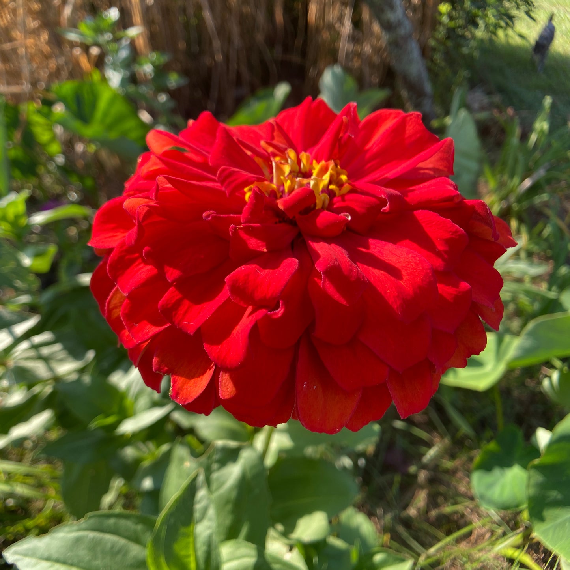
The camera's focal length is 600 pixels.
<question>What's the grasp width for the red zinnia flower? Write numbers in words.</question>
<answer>ten centimetres</answer>
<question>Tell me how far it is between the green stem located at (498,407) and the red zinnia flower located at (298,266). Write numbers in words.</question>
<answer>fifteen centimetres</answer>
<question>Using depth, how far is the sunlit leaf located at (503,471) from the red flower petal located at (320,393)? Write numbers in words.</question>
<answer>twelve centimetres</answer>
